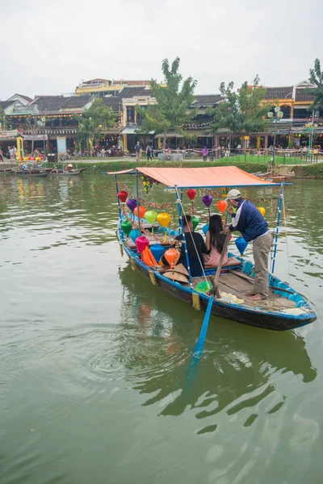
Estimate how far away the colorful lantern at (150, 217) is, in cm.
805.5
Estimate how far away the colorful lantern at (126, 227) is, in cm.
925.8
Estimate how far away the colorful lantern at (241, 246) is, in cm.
843.0
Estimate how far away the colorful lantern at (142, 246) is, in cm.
755.1
